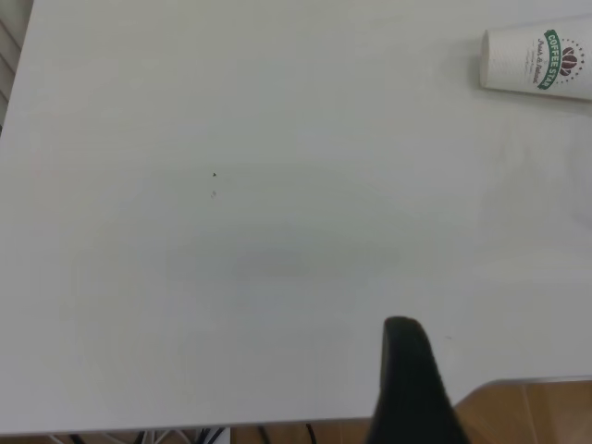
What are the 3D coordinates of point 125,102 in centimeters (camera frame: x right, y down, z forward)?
(-18.4, -13.2, 59.2)

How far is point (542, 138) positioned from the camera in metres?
0.568

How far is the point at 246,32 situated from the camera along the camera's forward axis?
63.3 cm

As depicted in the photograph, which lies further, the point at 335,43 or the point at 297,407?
the point at 335,43

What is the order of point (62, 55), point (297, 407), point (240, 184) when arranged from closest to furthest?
point (297, 407) < point (240, 184) < point (62, 55)

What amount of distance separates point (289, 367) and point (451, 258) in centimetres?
17.6

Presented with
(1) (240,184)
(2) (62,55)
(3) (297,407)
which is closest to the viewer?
(3) (297,407)

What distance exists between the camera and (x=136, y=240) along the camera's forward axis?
523 mm

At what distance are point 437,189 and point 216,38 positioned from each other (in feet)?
0.970

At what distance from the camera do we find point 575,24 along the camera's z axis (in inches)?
20.95

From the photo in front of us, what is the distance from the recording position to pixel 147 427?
452mm

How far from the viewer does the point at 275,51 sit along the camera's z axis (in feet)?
2.036

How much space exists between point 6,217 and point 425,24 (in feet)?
1.568

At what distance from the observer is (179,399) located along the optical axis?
46.1 cm

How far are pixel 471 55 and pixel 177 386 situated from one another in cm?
45.0

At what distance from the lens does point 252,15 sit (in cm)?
64.5

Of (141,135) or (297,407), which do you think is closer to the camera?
(297,407)

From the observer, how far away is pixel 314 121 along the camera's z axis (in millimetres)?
580

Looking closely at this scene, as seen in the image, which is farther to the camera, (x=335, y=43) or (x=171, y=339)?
(x=335, y=43)

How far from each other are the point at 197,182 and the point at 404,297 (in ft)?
0.736

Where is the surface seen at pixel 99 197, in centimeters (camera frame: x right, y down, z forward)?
(-19.3, -3.0, 54.3)

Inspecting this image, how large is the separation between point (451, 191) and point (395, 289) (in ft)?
0.378

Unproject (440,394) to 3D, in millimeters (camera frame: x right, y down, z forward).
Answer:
(23, 28, 96)
